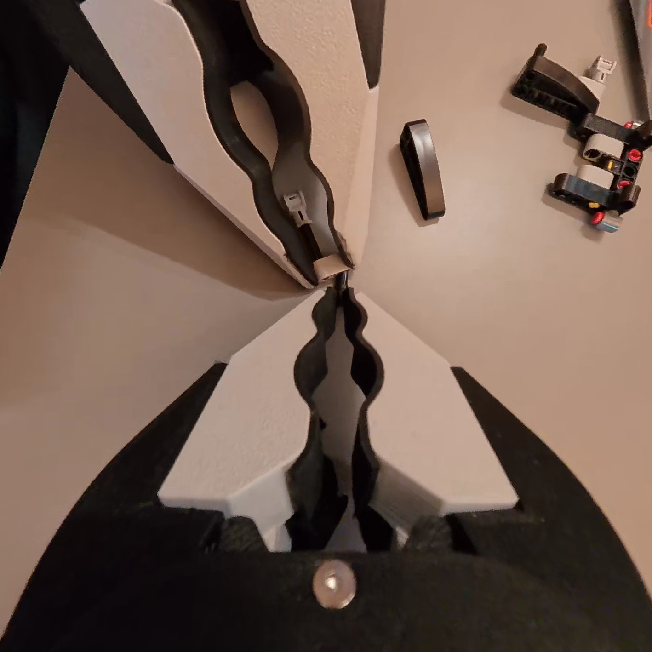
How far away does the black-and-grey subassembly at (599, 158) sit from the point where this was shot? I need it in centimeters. 16.5cm
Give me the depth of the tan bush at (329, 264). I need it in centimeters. 15.0cm
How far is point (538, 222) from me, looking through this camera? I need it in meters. 0.164m
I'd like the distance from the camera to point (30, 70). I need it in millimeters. 182mm
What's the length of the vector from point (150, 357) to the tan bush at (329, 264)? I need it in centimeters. 8.1cm
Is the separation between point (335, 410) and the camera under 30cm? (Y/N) Y
